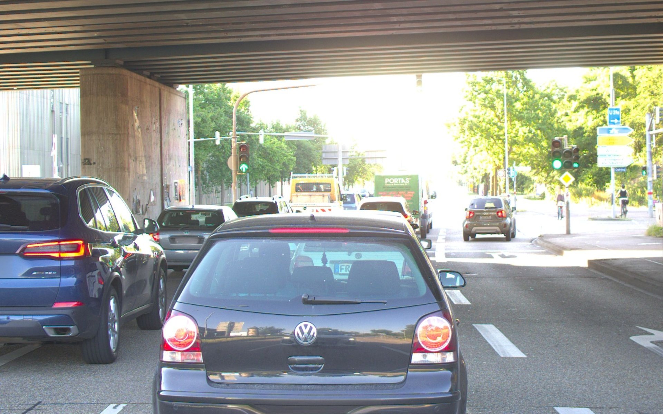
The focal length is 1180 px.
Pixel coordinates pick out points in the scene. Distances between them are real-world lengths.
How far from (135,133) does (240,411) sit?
25.0m

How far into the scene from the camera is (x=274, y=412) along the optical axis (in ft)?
18.1

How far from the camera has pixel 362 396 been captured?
5.50 metres

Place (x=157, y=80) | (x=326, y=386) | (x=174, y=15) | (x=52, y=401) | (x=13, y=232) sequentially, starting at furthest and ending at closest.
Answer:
(x=157, y=80) → (x=174, y=15) → (x=13, y=232) → (x=52, y=401) → (x=326, y=386)

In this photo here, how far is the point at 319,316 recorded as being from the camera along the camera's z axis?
5.59 metres

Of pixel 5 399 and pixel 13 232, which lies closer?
pixel 5 399

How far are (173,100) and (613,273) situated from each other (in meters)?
15.0

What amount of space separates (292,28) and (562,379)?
53.7 ft

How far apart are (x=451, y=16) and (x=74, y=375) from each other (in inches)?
598

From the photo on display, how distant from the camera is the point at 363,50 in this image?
2995 cm

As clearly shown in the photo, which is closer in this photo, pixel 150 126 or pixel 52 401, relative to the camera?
pixel 52 401

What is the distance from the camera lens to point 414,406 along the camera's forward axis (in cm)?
552

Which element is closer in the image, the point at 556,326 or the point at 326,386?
the point at 326,386

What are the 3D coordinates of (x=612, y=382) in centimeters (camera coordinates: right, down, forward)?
(245, 154, 1024)

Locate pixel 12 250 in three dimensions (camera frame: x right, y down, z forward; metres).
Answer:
(-2.64, 0.40, 9.84)

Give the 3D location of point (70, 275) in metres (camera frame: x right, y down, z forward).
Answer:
(-2.18, 0.61, 9.98)

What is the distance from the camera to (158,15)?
23.0 meters

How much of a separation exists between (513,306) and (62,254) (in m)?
8.92

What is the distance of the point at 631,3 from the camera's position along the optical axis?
22.6 m

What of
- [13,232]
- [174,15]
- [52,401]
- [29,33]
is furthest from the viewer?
[29,33]

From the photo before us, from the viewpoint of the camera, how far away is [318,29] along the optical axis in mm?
25374

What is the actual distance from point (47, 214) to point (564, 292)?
11.8 meters

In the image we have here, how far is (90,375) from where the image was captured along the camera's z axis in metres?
10.4
